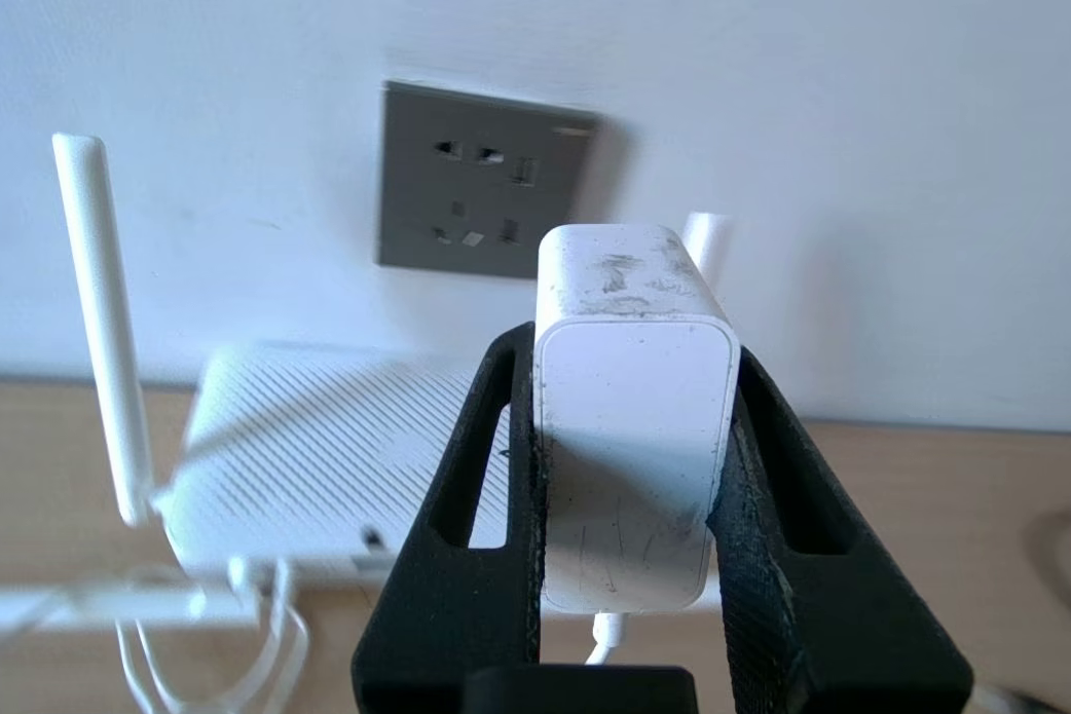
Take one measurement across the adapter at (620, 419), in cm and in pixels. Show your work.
Real span: about 2.9 cm
Endpoints: (534, 419), (731, 419)
Span in pixels = 731 - 534 = 197 px
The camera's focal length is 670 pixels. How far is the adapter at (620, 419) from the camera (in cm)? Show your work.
Depth = focal length * real span / span in pixels = 670 * 2.9 / 197 = 9.9 cm
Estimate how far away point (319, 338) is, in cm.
35.9
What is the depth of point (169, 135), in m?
0.270
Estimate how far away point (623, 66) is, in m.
0.272
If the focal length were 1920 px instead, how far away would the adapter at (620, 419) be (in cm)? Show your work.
Depth = focal length * real span / span in pixels = 1920 * 2.9 / 197 = 28.3 cm
